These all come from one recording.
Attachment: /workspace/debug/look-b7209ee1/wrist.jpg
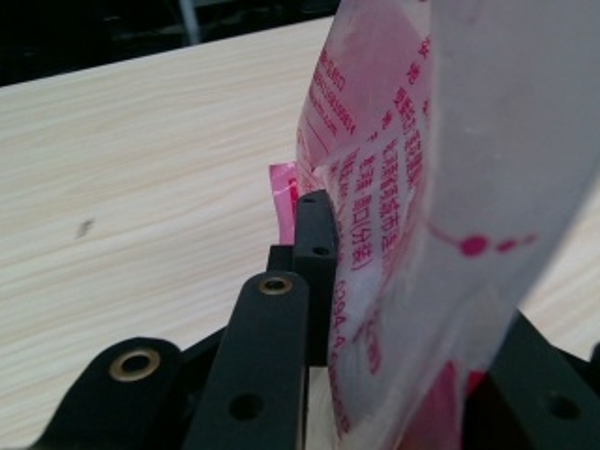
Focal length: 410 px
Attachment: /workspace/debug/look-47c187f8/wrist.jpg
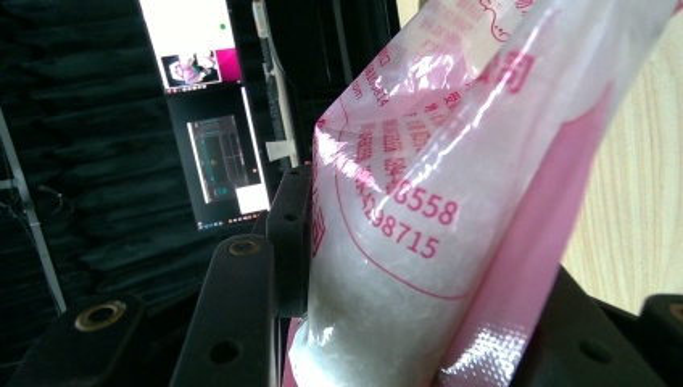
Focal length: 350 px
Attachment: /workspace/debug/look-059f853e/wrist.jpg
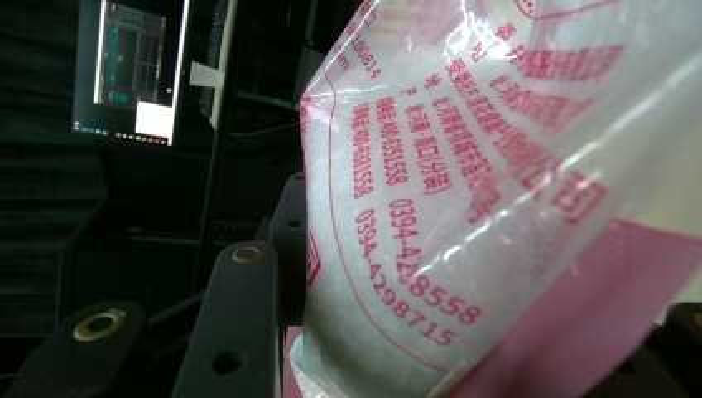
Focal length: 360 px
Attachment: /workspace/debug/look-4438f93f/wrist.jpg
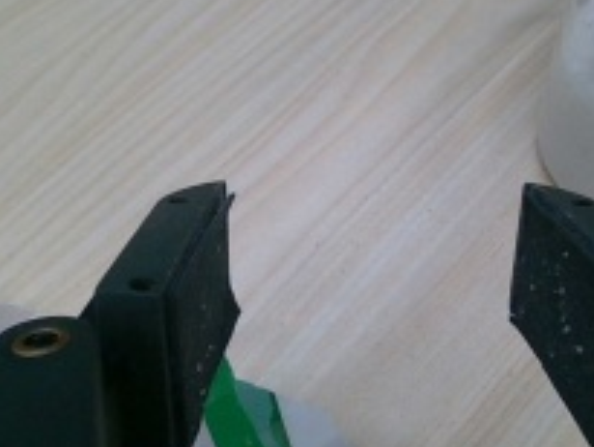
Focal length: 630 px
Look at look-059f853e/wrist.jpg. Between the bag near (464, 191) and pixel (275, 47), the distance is 203.2 centimeters.
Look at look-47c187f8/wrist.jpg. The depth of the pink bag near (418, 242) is 6.4 centimeters.
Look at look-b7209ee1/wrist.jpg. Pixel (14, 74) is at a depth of 147.0 centimeters.
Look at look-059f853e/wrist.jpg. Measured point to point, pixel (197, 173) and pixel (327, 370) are 206.1 centimeters apart.
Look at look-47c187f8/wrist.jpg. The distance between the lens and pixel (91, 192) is 220.1 centimeters.
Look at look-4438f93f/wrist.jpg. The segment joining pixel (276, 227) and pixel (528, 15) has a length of 13.0 centimeters.
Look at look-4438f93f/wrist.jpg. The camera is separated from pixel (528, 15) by 23.9 centimeters.
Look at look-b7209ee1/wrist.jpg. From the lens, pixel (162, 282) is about 22.4 centimeters away.
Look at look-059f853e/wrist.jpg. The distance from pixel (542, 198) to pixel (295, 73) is 191.8 centimeters.
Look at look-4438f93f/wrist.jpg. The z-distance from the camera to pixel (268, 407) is 14.7 centimeters.
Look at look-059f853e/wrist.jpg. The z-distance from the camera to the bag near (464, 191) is 7.2 centimeters.
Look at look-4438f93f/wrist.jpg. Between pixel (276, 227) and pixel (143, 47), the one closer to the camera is pixel (276, 227).
